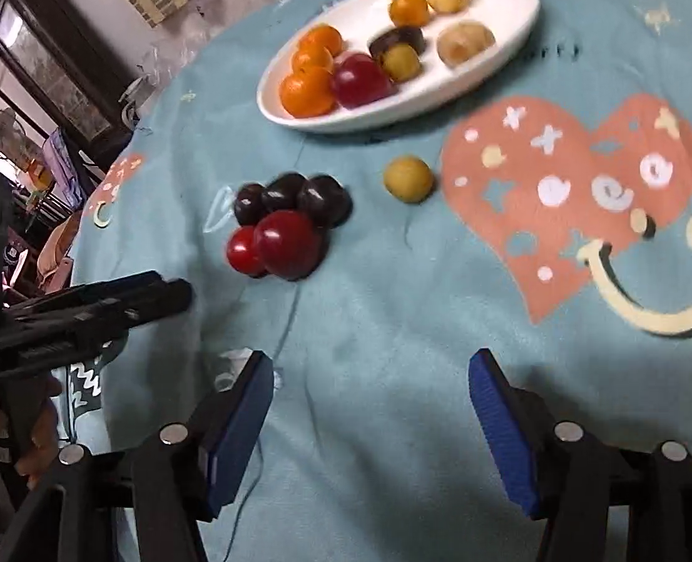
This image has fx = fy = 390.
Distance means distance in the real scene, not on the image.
pixel x=237, y=510 distance from pixel x=412, y=133: 9.6 inches
pixel x=575, y=171–pixel x=166, y=369 distance: 11.1 inches
estimated depth of pixel x=166, y=369: 9.8 inches
est. distance pixel x=604, y=54 to pixel x=242, y=271: 10.7 inches
